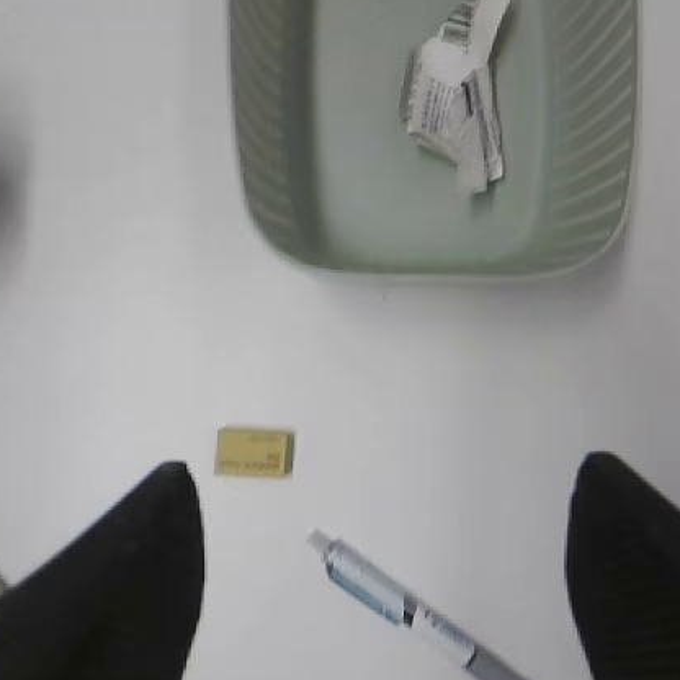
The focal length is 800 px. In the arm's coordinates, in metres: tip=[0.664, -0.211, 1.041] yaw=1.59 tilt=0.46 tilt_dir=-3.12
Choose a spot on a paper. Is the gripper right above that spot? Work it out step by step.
Paper: pixel (448, 108)
Going straight down, the gripper lands at: (383, 423)
Gap right in the image ≈ 0.032 m
Gap up in the image ≈ 0.147 m
Image right, in the arm's axes = (cos(yaw), sin(yaw)) = (cos(1.59), sin(1.59)) = (-0.019, 1.000)
Image up, in the arm's axes = (-sin(yaw), cos(yaw)) = (-1.000, -0.019)
Move = gap right × image right + gap up × image up = 0.032 × (-0.019, 1.000) + 0.147 × (-1.000, -0.019) = (-0.148, 0.029) m
Goal = tip + move = (0.664, -0.211) + (-0.148, 0.029) = (0.516, -0.182) m
Distance to move = √((-0.148)² + 0.029²) = 0.151 m
Lined up (within 0.02 m)? 0.151 ≥ 0.02, so no
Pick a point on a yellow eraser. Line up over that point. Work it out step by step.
Yellow eraser: pixel (249, 451)
Going straight down, the gripper lands at: (383, 423)
Gap right in the image ≈ -0.061 m
Gap up in the image ≈ -0.011 m
Image right, in the arm's axes = (cos(yaw), sin(yaw)) = (cos(1.59), sin(1.59)) = (-0.019, 1.000)
Image up, in the arm's axes = (-sin(yaw), cos(yaw)) = (-1.000, -0.019)
Move = gap right × image right + gap up × image up = -0.061 × (-0.019, 1.000) + (-0.011) × (-1.000, -0.019) = (0.012, -0.061) m
Goal = tip + move = (0.664, -0.211) + (0.012, -0.061) = (0.676, -0.272) m
Distance to move = √(0.012² + (-0.061)²) = 0.062 m
Lined up to begin with (within 0.02 m)? 0.062 ≥ 0.02, so no
